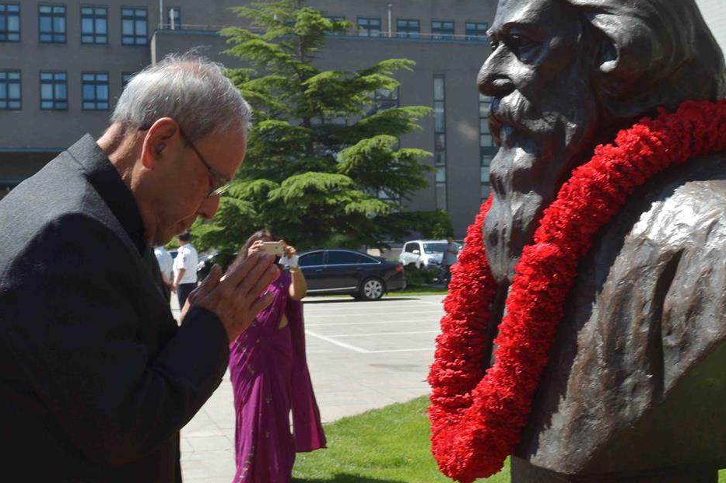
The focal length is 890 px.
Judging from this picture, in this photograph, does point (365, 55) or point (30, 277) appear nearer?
point (30, 277)

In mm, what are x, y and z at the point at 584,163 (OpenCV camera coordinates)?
(704, -247, 2862)

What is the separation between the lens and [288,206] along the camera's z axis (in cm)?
2823

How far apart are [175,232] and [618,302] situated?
130cm

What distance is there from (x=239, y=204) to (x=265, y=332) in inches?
858

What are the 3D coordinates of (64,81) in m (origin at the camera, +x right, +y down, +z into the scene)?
(-15.60, -8.37, 46.11)

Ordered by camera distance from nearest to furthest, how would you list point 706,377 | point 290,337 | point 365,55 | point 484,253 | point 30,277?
point 30,277
point 706,377
point 484,253
point 290,337
point 365,55

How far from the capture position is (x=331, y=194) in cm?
2835

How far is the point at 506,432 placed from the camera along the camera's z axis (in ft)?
9.28

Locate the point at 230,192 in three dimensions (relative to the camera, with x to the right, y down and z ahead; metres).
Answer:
(-4.30, -1.59, 28.82)

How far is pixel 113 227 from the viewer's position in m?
1.75

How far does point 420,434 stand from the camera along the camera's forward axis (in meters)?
7.92

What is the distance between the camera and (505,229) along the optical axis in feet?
10.0

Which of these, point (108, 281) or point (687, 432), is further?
point (687, 432)

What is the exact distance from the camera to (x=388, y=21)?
50357 mm

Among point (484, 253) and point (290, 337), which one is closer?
point (484, 253)

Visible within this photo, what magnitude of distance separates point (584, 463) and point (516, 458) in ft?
1.66

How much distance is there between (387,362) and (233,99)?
10764 millimetres

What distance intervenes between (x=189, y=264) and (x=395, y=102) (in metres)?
32.9

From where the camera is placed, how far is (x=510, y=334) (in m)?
2.81

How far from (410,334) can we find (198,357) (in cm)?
1436

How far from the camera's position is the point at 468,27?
5196 cm

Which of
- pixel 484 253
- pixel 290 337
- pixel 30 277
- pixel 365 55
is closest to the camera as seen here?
pixel 30 277
